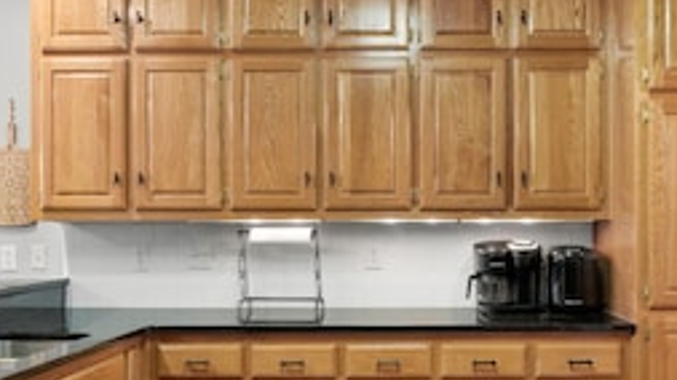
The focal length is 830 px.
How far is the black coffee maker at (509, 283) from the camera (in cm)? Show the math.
Endpoints: (504, 239), (504, 316)
Real size ≈ 31.8 cm
Size in the image = 316 - 239 = 77 px
Distance = focal length * real size / size in the image = 830 * 31.8 / 77 = 342.8 cm
